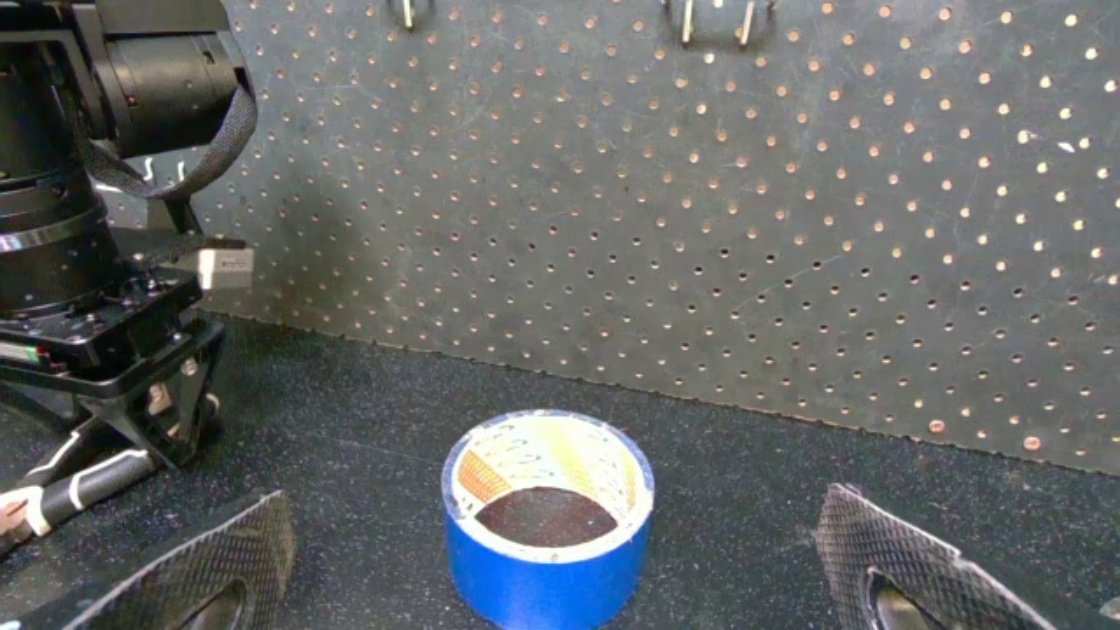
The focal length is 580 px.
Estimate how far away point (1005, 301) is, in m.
0.307
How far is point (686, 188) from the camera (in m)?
0.325
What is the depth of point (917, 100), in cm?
27.9
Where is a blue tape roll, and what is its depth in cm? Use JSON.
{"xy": [534, 587], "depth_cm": 22.1}
